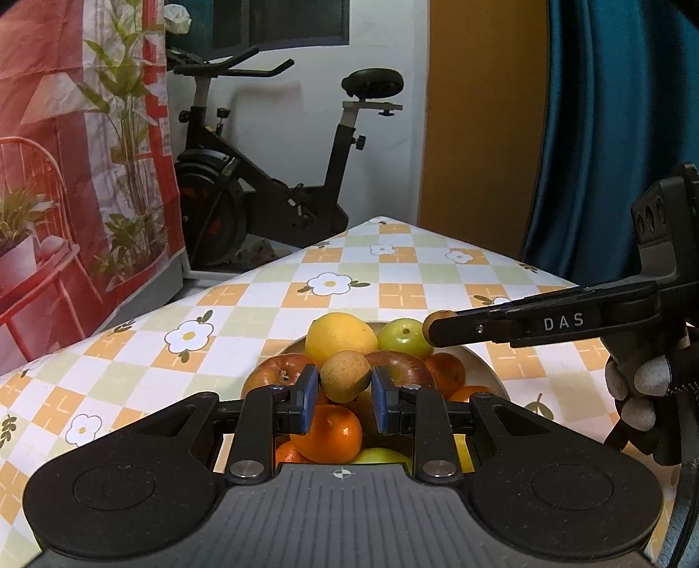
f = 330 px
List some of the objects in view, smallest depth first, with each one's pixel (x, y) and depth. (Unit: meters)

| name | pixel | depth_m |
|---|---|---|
| yellow fruit | [344, 375] | 0.147 |
| green apple | [377, 455] | 0.156 |
| white flower | [84, 428] | 0.197 |
| round metal bowl | [478, 372] | 0.229 |
| yellow fruit | [332, 333] | 0.232 |
| green apple | [403, 335] | 0.242 |
| white flower | [191, 335] | 0.312 |
| white flower | [328, 283] | 0.394 |
| white flower | [458, 257] | 0.446 |
| white flower | [377, 250] | 0.470 |
| black exercise bike | [226, 198] | 1.151 |

